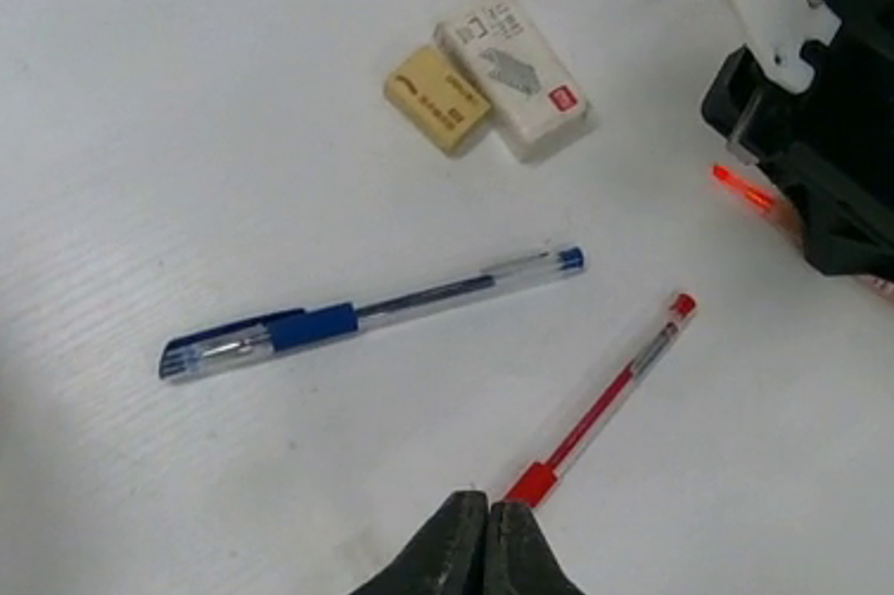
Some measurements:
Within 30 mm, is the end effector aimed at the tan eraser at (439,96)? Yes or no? no
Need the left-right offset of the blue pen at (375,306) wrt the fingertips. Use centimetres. left 4.4 cm
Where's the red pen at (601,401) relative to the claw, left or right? right
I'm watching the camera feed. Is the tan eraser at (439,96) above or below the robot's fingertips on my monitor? above
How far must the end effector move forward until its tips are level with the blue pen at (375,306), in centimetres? 14.4 cm
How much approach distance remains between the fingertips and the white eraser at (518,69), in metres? 0.217 m
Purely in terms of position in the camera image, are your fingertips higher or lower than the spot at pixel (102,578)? higher
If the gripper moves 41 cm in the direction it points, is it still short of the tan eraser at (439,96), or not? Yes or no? no
